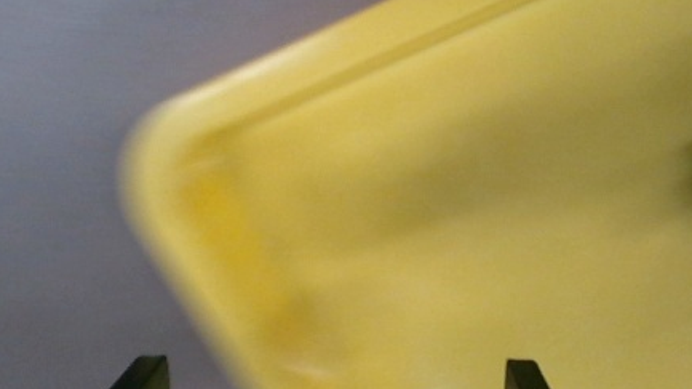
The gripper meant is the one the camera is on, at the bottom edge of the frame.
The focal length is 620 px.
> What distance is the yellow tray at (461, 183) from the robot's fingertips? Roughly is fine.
0.10 meters.
